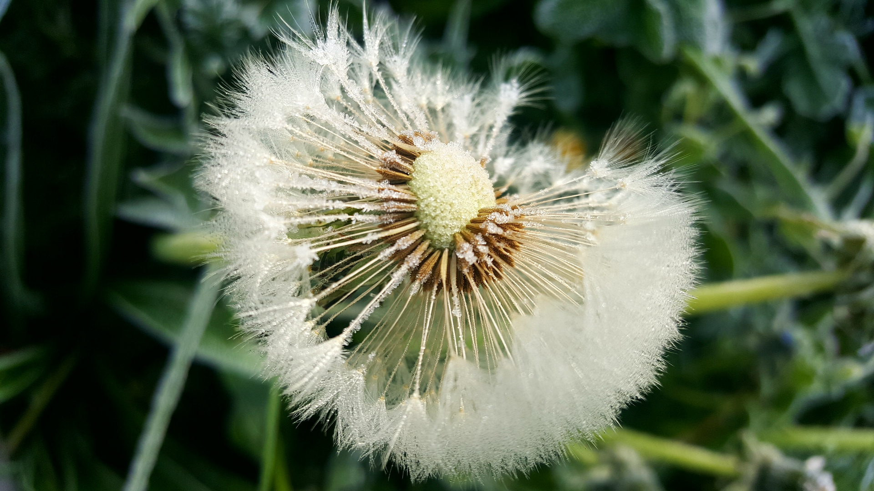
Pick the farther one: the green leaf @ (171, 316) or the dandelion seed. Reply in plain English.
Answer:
I'd go with the green leaf.
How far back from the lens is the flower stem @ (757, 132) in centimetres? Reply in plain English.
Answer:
9.2 centimeters.
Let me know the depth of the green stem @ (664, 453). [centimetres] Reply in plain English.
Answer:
Looks like 9.6 centimeters.
